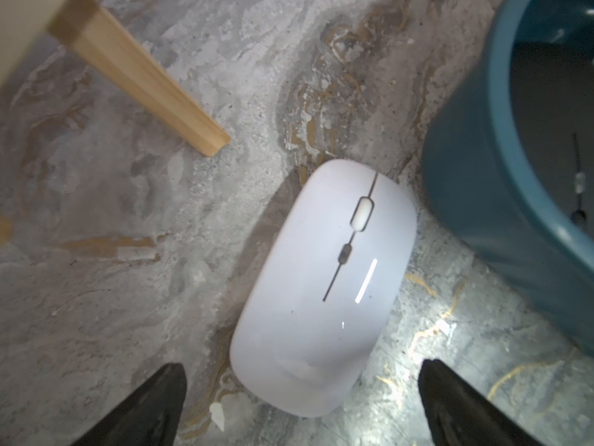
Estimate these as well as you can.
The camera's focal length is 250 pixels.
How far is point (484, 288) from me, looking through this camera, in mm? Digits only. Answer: 125
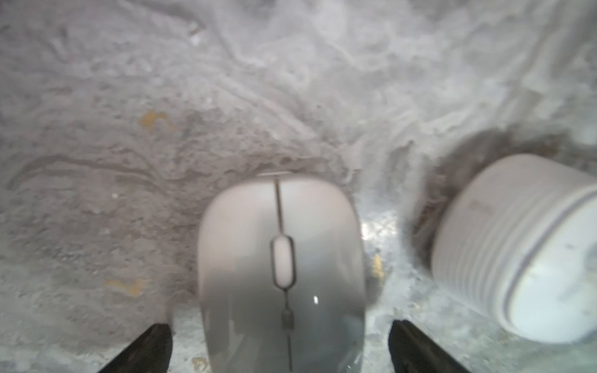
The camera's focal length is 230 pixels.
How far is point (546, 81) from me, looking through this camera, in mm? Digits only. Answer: 94
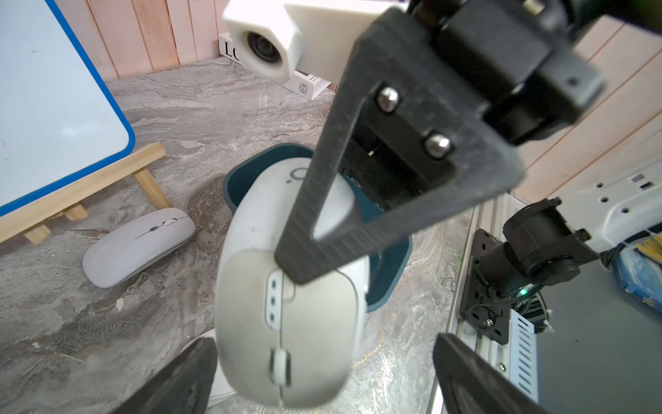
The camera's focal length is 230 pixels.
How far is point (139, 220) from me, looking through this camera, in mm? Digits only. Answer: 271
